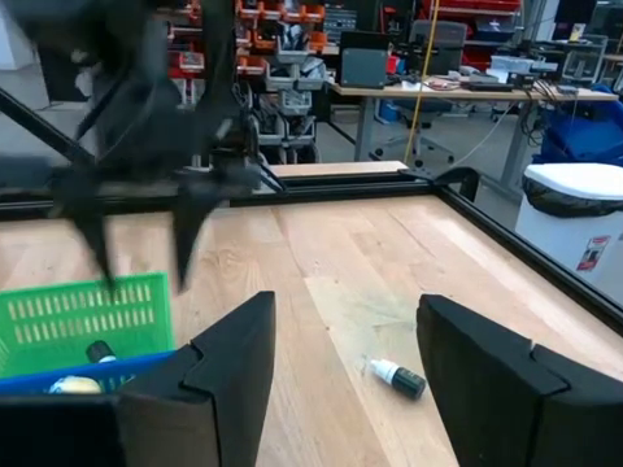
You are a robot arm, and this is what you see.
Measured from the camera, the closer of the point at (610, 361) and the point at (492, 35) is the point at (610, 361).
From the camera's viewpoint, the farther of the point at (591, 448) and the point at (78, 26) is the point at (78, 26).
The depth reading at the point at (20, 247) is 51.9 cm.
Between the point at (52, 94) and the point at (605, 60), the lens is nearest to the point at (52, 94).
